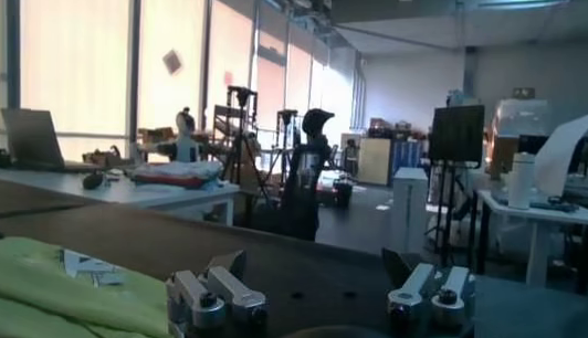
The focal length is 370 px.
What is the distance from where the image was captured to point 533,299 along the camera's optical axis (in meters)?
0.522

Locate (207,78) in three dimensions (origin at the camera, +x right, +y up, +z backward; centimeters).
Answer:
(-129.2, 134.1, -544.0)

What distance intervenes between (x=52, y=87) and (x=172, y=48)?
170.0cm

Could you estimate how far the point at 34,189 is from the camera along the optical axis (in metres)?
1.094

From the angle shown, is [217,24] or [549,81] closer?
[217,24]

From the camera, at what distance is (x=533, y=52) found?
6607 millimetres

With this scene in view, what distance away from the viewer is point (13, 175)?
4.600 ft

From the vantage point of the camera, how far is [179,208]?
1226mm

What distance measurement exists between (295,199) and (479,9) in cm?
523.8

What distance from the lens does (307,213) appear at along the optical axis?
7.411 ft

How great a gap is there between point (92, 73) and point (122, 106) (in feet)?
1.606

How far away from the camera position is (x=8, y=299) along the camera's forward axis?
0.387 meters

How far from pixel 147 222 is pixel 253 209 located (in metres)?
1.386

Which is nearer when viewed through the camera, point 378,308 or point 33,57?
point 378,308

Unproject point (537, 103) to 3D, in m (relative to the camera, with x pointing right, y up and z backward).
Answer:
(4.395, 1.184, -6.463)

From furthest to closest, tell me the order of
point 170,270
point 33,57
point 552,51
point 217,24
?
point 552,51
point 217,24
point 33,57
point 170,270

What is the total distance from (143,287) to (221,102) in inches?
220.36

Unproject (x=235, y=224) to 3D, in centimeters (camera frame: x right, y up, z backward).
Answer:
(-34.0, -32.7, -213.5)

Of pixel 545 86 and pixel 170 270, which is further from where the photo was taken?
pixel 545 86

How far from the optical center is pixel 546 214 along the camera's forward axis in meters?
1.184

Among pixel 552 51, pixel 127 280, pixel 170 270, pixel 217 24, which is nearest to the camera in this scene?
pixel 127 280

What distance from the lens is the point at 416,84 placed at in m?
7.286

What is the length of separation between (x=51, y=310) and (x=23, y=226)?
0.472 meters
